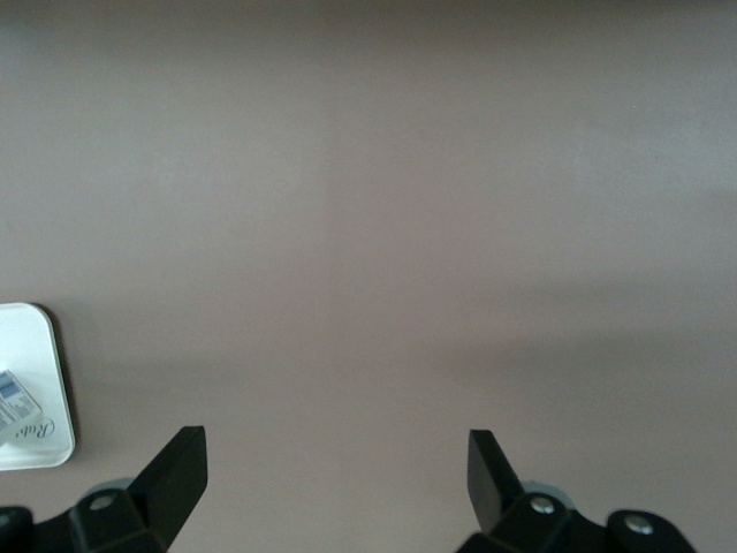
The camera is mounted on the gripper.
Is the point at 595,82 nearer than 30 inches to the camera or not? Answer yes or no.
yes
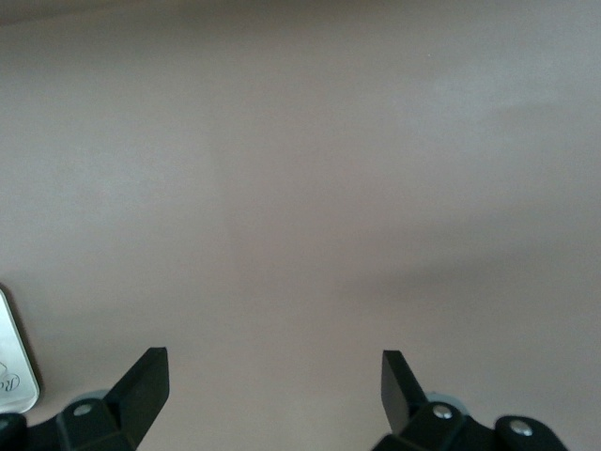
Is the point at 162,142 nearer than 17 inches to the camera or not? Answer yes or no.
no
